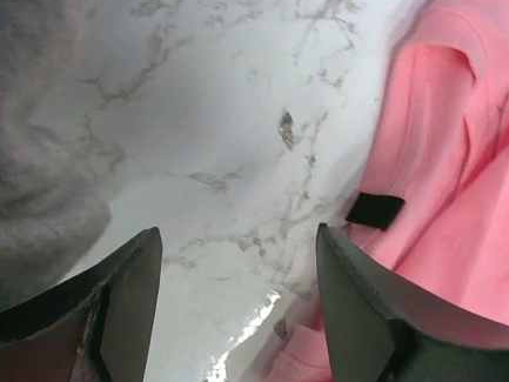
Prompt: Where would you grab the small black tag at pixel column 374, row 210, its right or left side, to pull it in toward the middle of the image?
Response: left

Prompt: For someone standing in front of the camera and facing it, is the pink cloth at pixel column 491, row 145 to their left or right?
Response: left

